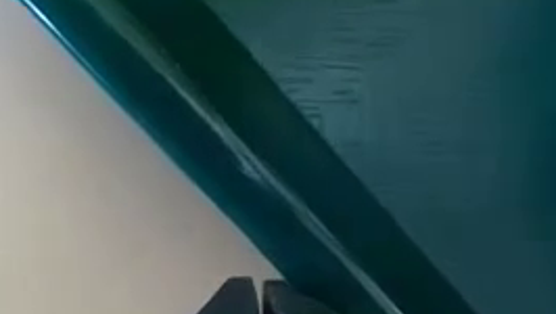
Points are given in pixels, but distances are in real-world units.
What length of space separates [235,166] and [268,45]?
0.03 m

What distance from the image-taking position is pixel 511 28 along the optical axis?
142 millimetres

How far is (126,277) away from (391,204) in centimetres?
5.5

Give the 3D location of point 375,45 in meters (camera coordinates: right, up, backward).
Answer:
(0.018, 0.022, -0.136)

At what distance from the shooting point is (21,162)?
12.3cm

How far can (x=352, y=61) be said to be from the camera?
0.14 m

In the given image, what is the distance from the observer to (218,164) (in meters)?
0.12

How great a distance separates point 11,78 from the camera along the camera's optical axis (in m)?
0.12

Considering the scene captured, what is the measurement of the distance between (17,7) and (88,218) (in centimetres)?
4.2

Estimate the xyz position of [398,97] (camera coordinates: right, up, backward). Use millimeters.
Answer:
(23, 12, -138)

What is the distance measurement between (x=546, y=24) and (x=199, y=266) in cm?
8.5

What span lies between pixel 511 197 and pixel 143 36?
83 millimetres

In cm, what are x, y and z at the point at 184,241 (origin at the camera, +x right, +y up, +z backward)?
(-1.9, -1.7, -13.4)

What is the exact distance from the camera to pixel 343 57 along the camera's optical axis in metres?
0.13

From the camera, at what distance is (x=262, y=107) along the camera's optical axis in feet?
0.42

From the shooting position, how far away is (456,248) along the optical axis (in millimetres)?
144

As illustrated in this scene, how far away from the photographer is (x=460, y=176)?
143 mm

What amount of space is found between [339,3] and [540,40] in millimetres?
43
